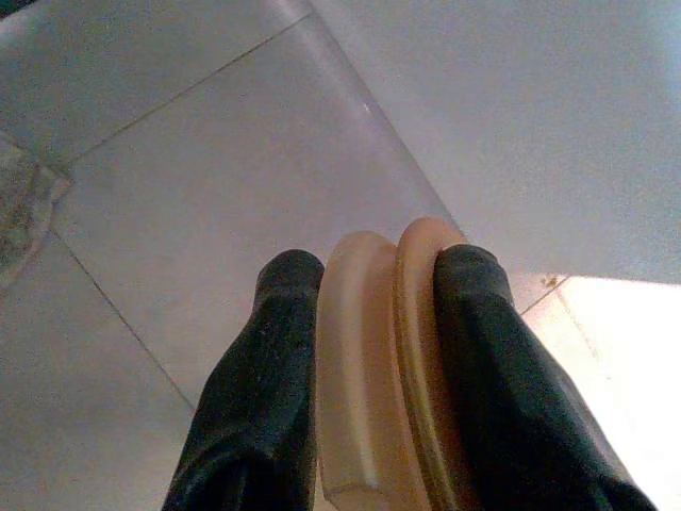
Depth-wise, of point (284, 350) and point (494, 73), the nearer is point (284, 350).
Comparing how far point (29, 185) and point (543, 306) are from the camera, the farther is point (543, 306).
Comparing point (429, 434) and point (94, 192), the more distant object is point (94, 192).
